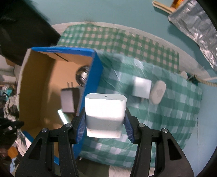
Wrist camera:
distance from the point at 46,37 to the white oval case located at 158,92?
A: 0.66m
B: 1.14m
B: 1.14m
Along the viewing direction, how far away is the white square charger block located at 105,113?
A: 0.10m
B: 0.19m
A: 0.10m
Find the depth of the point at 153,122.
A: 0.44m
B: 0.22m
B: 0.22m
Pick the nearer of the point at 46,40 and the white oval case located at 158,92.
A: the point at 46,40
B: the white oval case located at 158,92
B: the white oval case located at 158,92
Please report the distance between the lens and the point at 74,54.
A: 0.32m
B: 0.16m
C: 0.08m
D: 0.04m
B: 0.16m
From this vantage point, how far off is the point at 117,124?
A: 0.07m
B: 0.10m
B: 0.10m
